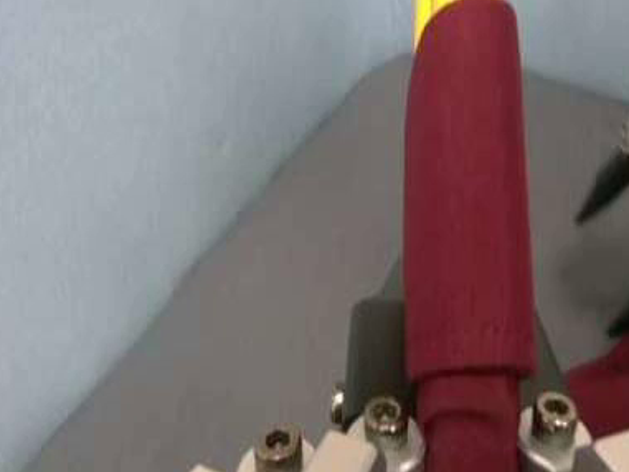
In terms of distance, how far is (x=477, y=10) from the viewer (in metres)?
0.12

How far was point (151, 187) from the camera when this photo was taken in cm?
62.1

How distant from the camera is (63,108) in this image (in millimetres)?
535

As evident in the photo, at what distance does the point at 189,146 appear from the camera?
0.64 m

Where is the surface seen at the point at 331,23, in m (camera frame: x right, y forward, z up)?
(0.025, 0.757, 0.218)

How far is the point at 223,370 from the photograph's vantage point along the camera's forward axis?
577 millimetres

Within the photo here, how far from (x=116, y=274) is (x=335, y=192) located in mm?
264

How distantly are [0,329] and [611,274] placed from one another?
1.981ft

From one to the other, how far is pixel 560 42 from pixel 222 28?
412mm

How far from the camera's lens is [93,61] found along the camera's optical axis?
54.5 cm

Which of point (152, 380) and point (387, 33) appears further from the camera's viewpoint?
point (387, 33)

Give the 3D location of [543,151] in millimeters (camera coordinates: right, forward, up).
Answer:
(277, 624, 78)

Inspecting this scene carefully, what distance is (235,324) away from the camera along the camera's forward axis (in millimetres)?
608

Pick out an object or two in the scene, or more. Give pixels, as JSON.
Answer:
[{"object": "maroon sleeve", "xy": [469, 223]}]

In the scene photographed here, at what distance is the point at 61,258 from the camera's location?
1.859ft

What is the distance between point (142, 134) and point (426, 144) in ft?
1.73
